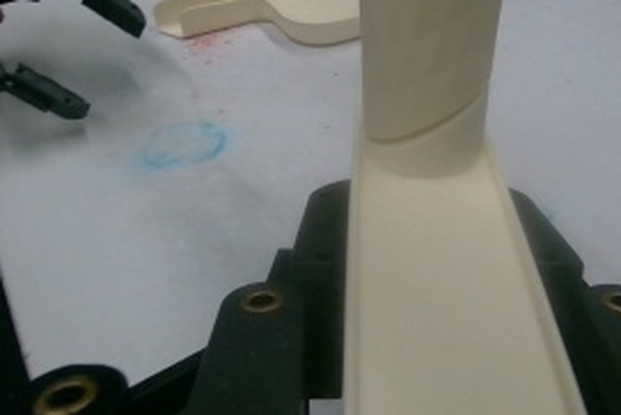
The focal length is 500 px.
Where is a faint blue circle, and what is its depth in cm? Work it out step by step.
Location: (184, 145)
Opposite edges: (142, 151), (225, 136)
Size in pixels = √((225 − 142)² + (151 − 136)²) = 84 px
Physical size ≈ 4.8 cm
Distance from the camera = focal length × physical size ÷ size in pixels = 500 × 4.8 ÷ 84 = 28.6 cm
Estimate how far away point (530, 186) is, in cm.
26.5
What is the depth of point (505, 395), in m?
0.064
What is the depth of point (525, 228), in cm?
9.1
